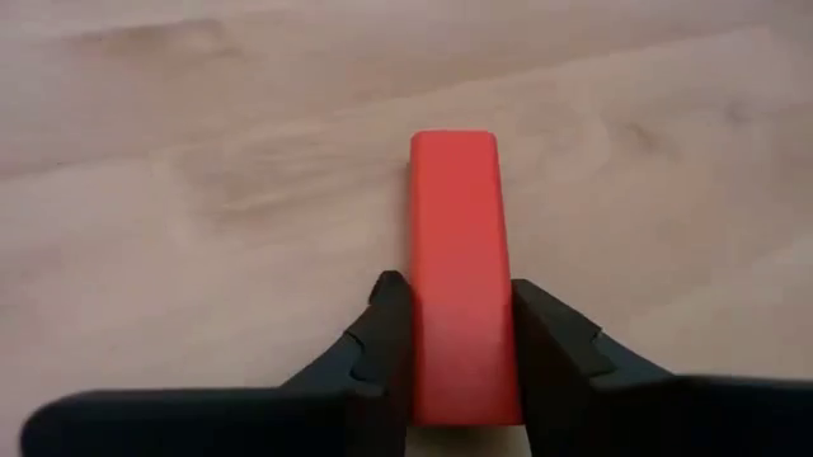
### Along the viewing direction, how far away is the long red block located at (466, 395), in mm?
About 86 millimetres

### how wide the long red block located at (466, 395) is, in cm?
About 2.2 centimetres

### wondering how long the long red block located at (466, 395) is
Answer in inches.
About 2.8 inches

